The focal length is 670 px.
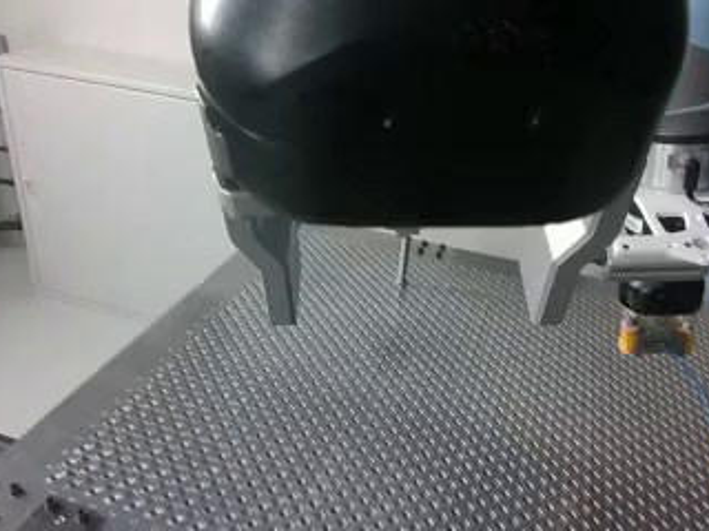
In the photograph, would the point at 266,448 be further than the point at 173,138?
No

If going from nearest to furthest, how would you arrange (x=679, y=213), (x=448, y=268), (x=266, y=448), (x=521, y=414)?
(x=679, y=213), (x=266, y=448), (x=521, y=414), (x=448, y=268)

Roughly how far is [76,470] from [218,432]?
12.9 cm

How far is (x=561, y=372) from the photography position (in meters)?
0.801

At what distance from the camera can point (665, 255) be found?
52.1 centimetres

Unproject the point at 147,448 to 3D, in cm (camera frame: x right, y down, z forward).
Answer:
(-19.5, 17.2, 63.1)

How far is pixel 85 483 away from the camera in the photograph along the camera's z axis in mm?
588

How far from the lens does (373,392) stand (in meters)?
0.736

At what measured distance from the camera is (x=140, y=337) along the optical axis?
0.789 meters

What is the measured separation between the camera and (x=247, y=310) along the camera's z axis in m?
0.862

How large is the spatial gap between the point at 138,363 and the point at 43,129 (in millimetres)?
1367

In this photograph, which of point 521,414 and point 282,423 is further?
point 521,414

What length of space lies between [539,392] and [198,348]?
395 millimetres

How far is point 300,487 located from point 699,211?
1.350 ft

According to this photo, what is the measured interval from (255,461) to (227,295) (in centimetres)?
31.0

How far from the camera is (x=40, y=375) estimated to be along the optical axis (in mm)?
1822

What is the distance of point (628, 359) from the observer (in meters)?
0.839

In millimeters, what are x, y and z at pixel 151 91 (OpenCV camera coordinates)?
(-504, -432, 1700)

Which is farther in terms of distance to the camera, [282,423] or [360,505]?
[282,423]

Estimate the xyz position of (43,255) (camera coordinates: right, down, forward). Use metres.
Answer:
(-0.955, -0.030, 2.088)

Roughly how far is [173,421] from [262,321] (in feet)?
0.670

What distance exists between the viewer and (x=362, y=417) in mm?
696

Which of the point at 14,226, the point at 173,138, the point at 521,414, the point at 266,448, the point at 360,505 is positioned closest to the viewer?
the point at 360,505
